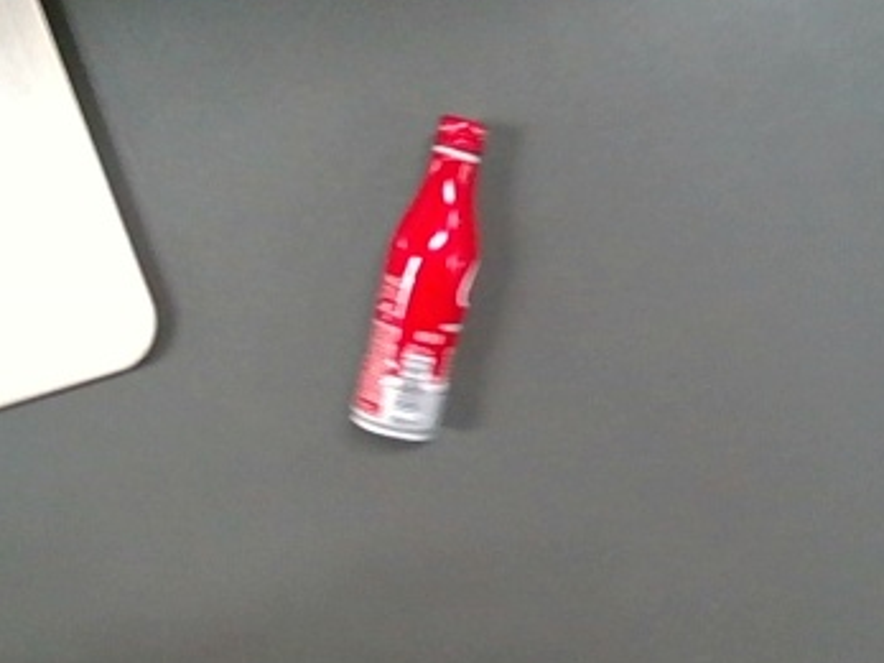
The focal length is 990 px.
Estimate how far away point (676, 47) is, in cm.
56.5
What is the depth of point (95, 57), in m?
0.575
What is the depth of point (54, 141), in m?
0.583
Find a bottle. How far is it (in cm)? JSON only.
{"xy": [421, 299], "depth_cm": 57.0}
